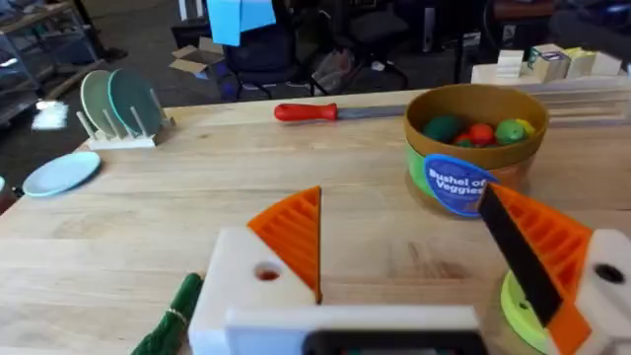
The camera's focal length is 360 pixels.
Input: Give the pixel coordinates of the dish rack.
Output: (x=124, y=142)
